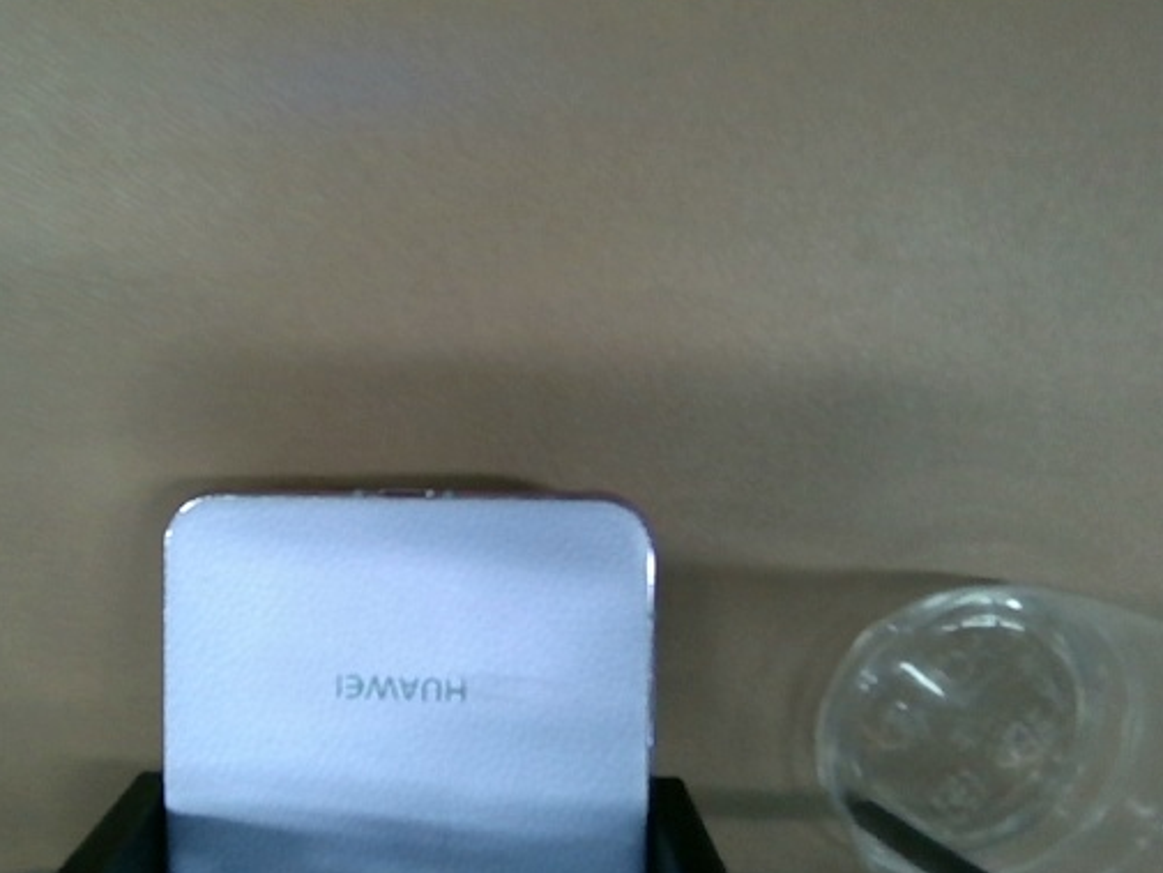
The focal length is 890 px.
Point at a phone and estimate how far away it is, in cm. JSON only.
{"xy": [408, 678], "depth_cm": 13.6}
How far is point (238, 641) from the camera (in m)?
0.137
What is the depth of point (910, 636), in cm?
17.2
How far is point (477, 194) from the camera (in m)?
0.150
